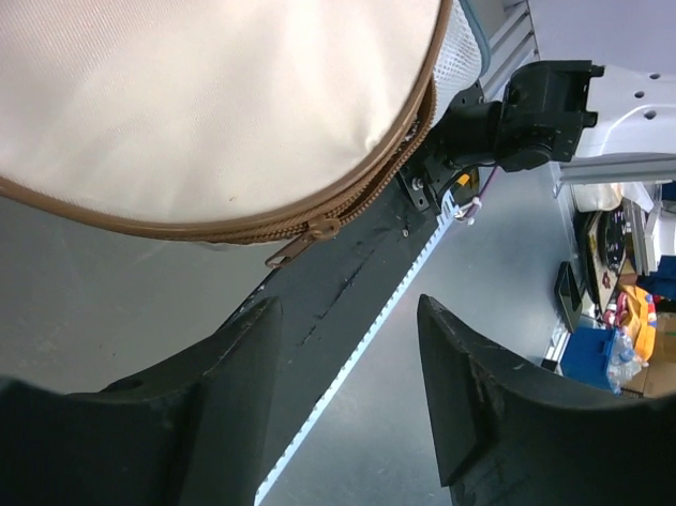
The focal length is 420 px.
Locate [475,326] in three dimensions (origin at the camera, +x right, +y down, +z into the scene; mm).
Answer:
(182, 98, 552)

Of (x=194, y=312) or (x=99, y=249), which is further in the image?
(x=194, y=312)

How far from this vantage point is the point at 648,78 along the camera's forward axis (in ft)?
1.10

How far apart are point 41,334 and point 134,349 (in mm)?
50

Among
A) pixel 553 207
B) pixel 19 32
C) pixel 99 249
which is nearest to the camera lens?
pixel 19 32

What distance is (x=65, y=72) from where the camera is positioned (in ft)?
0.28

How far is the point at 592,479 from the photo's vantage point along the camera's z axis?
4.7cm

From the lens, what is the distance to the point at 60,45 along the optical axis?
0.273 ft

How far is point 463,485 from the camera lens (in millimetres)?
89

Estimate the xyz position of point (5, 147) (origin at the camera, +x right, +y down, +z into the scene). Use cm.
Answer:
(-6.5, -2.1, 8.2)

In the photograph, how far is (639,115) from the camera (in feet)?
1.07

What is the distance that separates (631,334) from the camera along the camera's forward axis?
276.5 cm

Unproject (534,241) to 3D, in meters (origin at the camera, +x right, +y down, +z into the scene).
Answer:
(0.320, -0.019, 0.675)

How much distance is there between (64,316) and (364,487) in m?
0.32

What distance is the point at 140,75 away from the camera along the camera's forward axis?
9.1cm

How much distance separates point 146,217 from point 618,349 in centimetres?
308.1

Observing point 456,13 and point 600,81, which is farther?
point 600,81

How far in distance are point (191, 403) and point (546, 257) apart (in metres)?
0.76

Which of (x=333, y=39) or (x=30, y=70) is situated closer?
(x=30, y=70)

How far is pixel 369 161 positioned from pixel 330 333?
0.26m

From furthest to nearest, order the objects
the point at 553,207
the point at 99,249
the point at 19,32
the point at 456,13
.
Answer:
the point at 553,207 > the point at 456,13 > the point at 99,249 > the point at 19,32

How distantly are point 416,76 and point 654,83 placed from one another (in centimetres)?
32.1

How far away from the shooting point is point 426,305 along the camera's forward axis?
0.443ft
